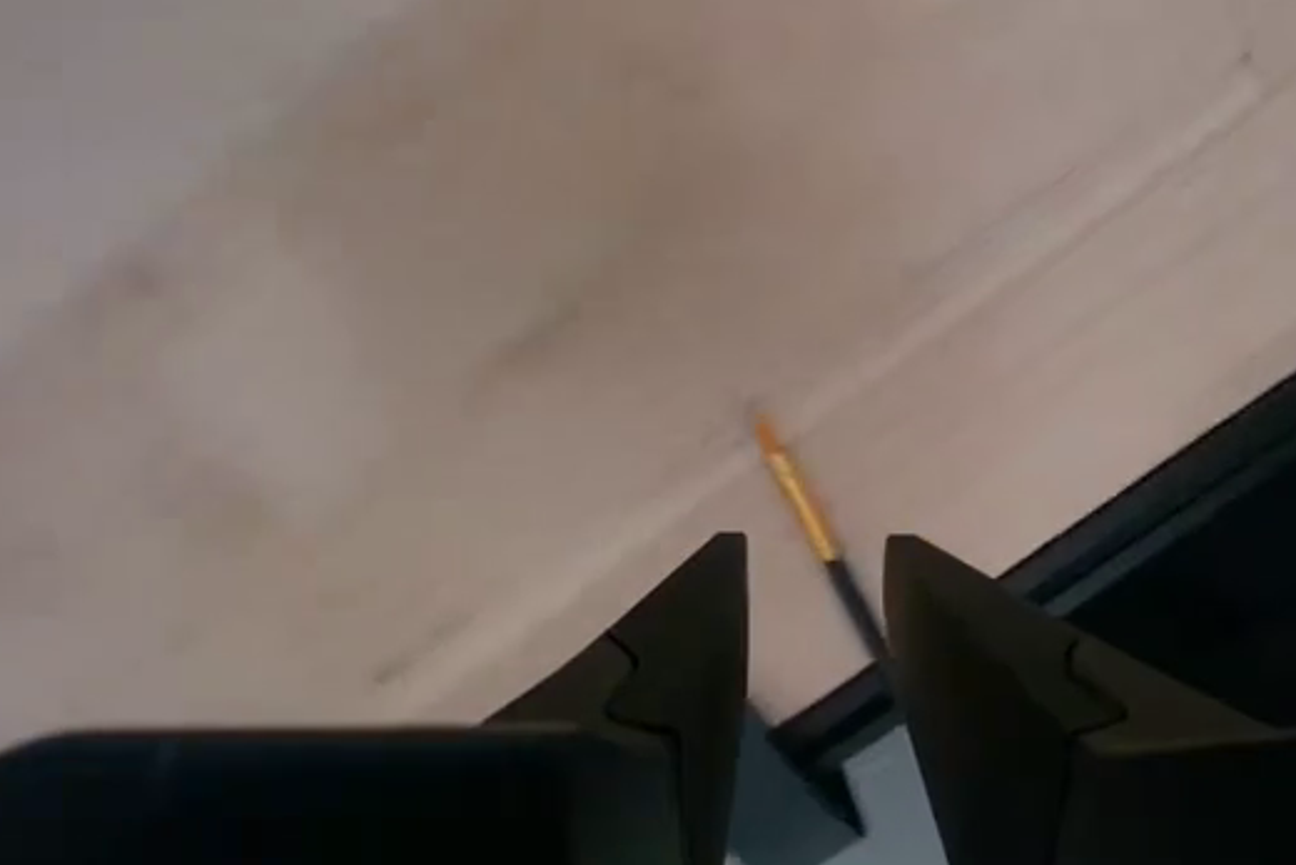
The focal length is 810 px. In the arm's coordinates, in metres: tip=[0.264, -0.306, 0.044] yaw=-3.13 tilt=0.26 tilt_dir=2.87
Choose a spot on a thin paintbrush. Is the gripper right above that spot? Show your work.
Thin paintbrush: at (798, 499)
Going straight down, the gripper lands at: (737, 436)
Offset right in the picture: about 0.012 m
Offset up in the picture: about -0.015 m
Picture right, in the arm's axes = (cos(yaw), sin(yaw)) = (cos(-3.13), sin(-3.13)) = (-1.000, -0.012)
Picture up, in the arm's axes = (-sin(yaw), cos(yaw)) = (0.012, -1.000)
Move = offset right * picture right + offset up * picture up = 0.012 * (-1.000, -0.012) + (-0.015) * (0.012, -1.000) = (-0.012, 0.015) m
Target = tip + move = (0.264, -0.306) + (-0.012, 0.015) = (0.252, -0.291) m
Distance to move = sqrt((-0.012)^2 + 0.015^2) = 0.019 m
Lined up (within 0.02 m)? 0.019 < 0.02, so yes
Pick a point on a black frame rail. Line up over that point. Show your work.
Black frame rail: at (1239, 454)
Going straight down, the gripper lands at: (737, 436)
Offset right in the picture: about 0.111 m
Offset up in the picture: about -0.014 m
Picture right, in the arm's axes = (cos(yaw), sin(yaw)) = (cos(-3.13), sin(-3.13)) = (-1.000, -0.012)
Picture up, in the arm's axes = (-sin(yaw), cos(yaw)) = (0.012, -1.000)
Move = offset right * picture right + offset up * picture up = 0.111 * (-1.000, -0.012) + (-0.014) * (0.012, -1.000) = (-0.111, 0.013) m
Target = tip + move = (0.264, -0.306) + (-0.111, 0.013) = (0.153, -0.293) m
Distance to move = sqrt((-0.111)^2 + 0.013^2) = 0.112 m
Lined up already (within 0.02 m)? 0.112 >= 0.02, so no
